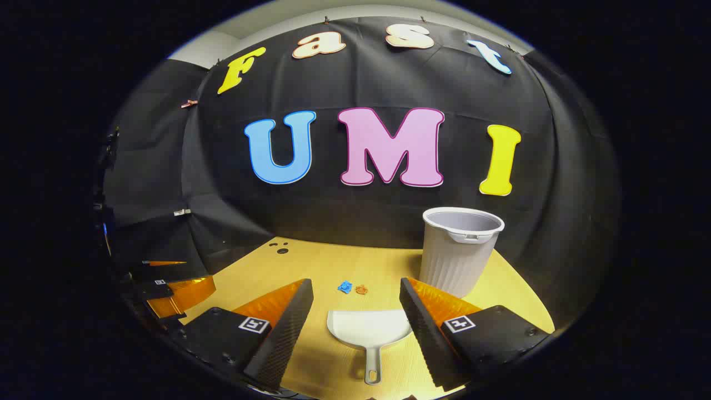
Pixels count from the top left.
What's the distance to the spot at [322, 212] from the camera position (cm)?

74.7 cm

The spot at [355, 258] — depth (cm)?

68.7 cm

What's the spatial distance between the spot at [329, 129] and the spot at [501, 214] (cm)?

82.0 cm

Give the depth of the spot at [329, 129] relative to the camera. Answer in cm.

60.5 cm

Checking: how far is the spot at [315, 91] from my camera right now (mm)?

546 mm

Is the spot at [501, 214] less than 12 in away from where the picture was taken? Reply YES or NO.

NO

